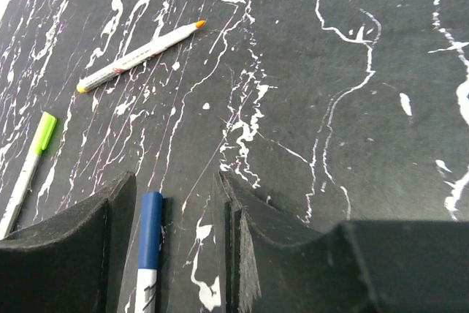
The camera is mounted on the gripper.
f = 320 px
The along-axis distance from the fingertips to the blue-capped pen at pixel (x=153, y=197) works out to 0.9 cm.
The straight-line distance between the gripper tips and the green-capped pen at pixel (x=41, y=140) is 19.9 cm.
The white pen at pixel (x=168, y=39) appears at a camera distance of 23.1 cm.
